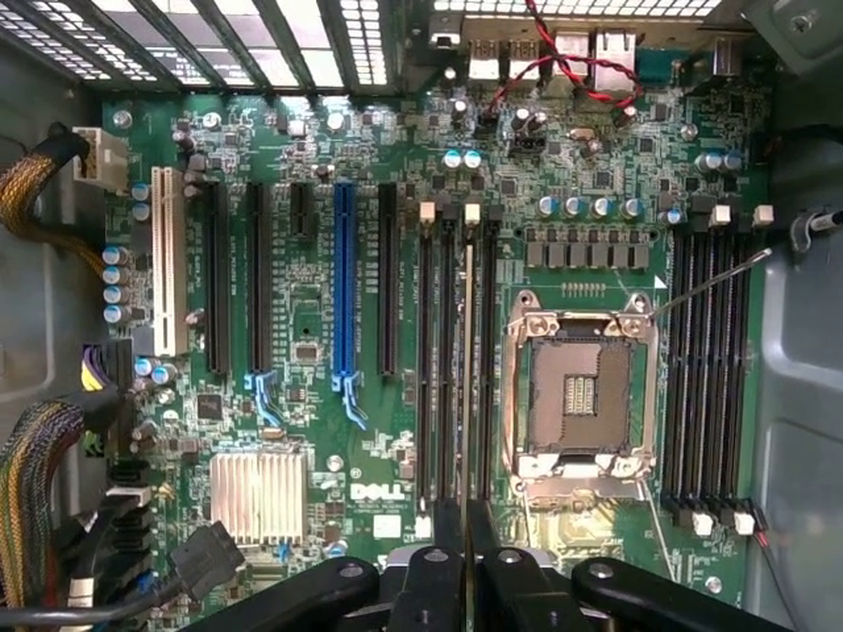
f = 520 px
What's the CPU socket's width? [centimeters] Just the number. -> 7.7
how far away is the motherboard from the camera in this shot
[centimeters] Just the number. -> 25.2
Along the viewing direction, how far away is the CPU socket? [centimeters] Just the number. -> 25.7
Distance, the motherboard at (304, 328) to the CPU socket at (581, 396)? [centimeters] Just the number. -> 14.0
